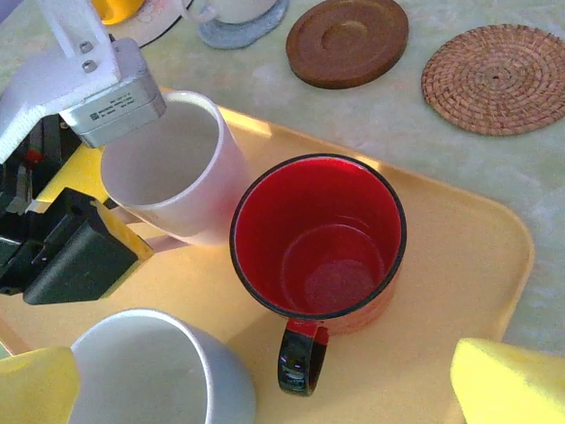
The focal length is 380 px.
Q1. Estimate the gripper-frame move that brings the fingertips to the grey-white mug near (158, 377).
1. right: 64 millimeters, down: 121 millimeters, forward: 102 millimeters
2. left: 64 millimeters, down: 121 millimeters, forward: 102 millimeters
3. left: 64 millimeters, up: 121 millimeters, forward: 102 millimeters
4. right: 64 millimeters, up: 121 millimeters, forward: 102 millimeters
A1. 2.

Q2. The red mug near (317, 235) left of the gripper?
1. Yes
2. No
A2. 2.

Q3. Does the ray from the fingers go within 40 millimeters of the white cup?
1. Yes
2. No
A3. 2.

Q4. So how far away from us is the white cup in this picture?
1. 178 millimeters
2. 279 millimeters
3. 113 millimeters
4. 438 millimeters
A4. 2.

Q5. Find the distance between the red mug near (317, 235) and the camera.
1. 60 millimeters
2. 269 millimeters
3. 127 millimeters
A5. 2.

